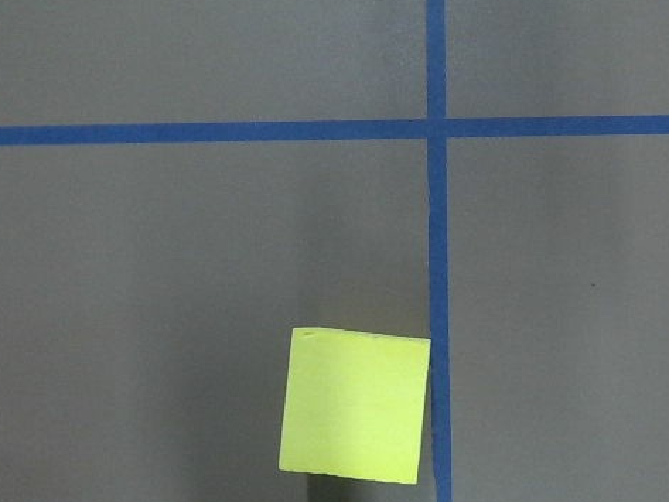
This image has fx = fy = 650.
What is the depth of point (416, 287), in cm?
34.5
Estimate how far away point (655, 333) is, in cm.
34.3
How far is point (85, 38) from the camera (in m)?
0.35
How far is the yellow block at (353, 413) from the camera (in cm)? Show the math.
Real size ≈ 6.2 cm
Edges: (347, 475), (362, 332)
Size in the image = √((362 - 347)² + (475 - 332)²) = 144 px
Depth = focal length × real size / size in the image = 650 × 6.2 / 144 = 28.0 cm
